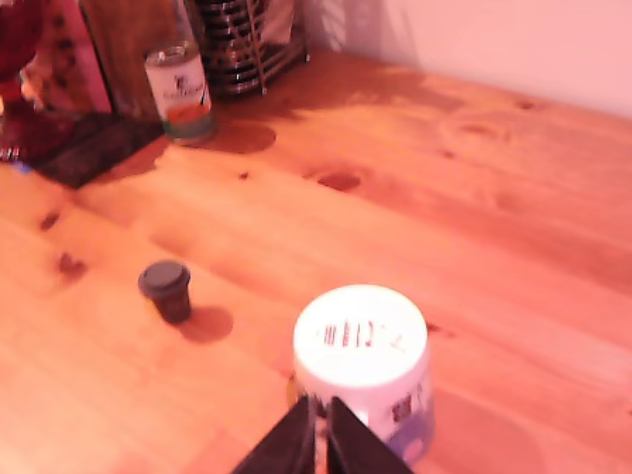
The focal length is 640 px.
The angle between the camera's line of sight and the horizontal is 40 degrees.
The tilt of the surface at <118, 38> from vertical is 0 degrees.
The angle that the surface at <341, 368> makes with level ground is 1 degree.
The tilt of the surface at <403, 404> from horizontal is 87 degrees.
